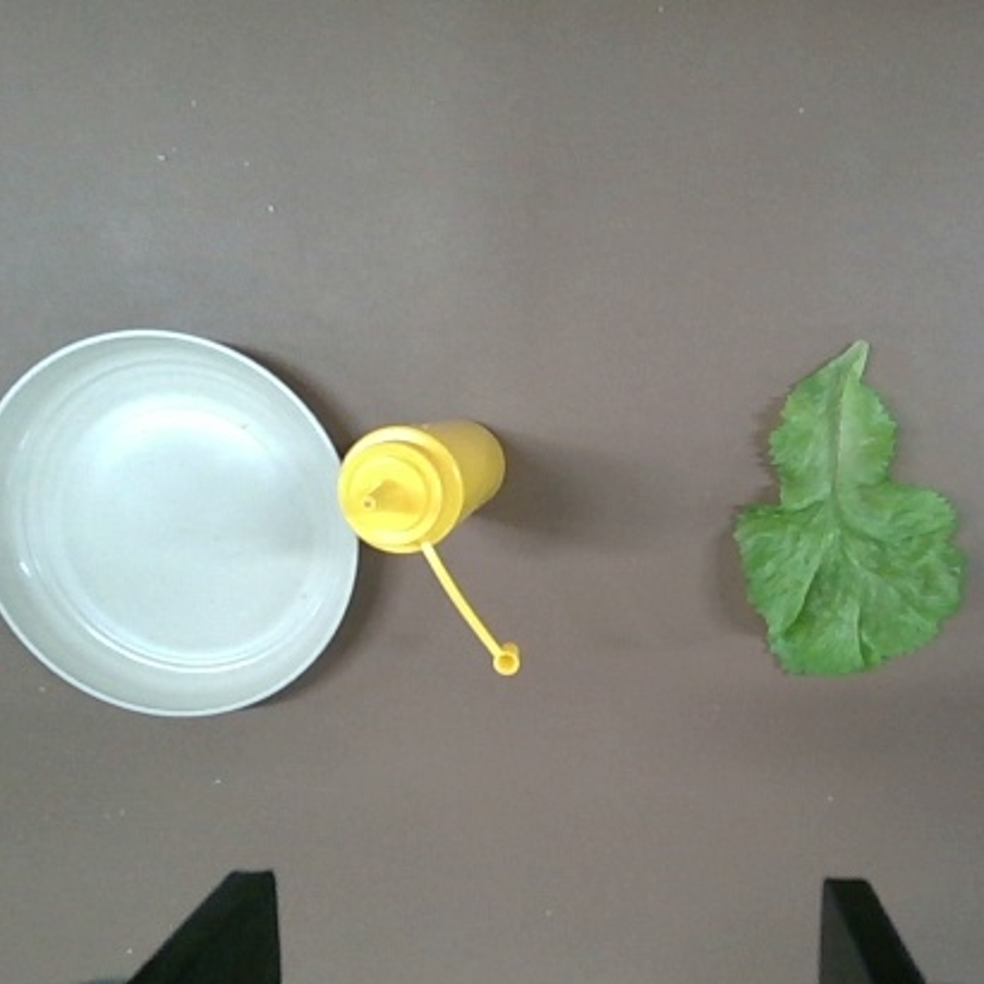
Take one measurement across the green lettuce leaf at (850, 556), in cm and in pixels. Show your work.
Actual size ≈ 13.9 cm
Opposite edges: (779, 422), (901, 652)
Apparent size = √((901 - 779)² + (652 - 422)²) = 260 px
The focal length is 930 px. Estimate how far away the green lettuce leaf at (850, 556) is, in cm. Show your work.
Distance = focal length · actual size / apparent size = 930 · 13.9 / 260 = 49.7 cm
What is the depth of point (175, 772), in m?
0.520
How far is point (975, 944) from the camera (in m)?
0.531
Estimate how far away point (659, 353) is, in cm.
47.0
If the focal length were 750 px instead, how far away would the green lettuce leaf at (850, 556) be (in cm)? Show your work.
Distance = focal length · actual size / apparent size = 750 · 13.9 / 260 = 40.1 cm
